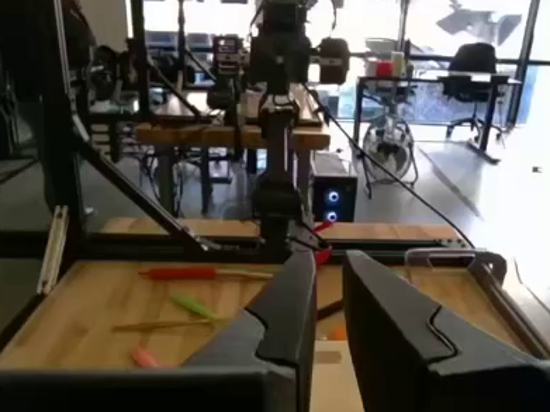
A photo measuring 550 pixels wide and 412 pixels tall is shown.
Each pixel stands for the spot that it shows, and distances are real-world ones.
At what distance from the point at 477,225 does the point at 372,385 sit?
3.19 metres

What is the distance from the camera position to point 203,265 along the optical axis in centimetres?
83.6

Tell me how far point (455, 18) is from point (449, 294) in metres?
4.11

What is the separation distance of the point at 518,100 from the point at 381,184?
1.96 metres

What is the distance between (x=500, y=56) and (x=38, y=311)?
462.9 centimetres

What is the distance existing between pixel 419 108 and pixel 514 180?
1145 millimetres

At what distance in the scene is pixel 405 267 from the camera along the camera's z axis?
84.9 centimetres

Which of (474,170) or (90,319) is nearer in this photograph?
(90,319)

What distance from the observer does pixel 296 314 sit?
7.3 centimetres

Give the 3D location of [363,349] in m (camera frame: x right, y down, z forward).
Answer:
(0.017, 0.028, 0.088)

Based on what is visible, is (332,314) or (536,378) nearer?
(536,378)

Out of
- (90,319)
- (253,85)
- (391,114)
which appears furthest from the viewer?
(391,114)

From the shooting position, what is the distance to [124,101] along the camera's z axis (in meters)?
2.11

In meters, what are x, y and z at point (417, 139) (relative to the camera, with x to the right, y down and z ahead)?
(1.487, -0.692, 4.727)

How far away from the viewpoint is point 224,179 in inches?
125.68

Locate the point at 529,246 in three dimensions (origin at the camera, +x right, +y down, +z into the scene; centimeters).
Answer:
(156.4, 25.1, 274.6)

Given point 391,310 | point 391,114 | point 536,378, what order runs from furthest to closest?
1. point 391,114
2. point 391,310
3. point 536,378

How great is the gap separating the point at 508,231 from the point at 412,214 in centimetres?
62.6

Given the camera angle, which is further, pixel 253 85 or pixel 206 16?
pixel 206 16

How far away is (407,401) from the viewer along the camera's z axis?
0.218ft

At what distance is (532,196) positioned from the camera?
3540 mm

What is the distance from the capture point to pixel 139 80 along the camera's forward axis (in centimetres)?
182.5

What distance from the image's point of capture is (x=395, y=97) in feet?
13.18
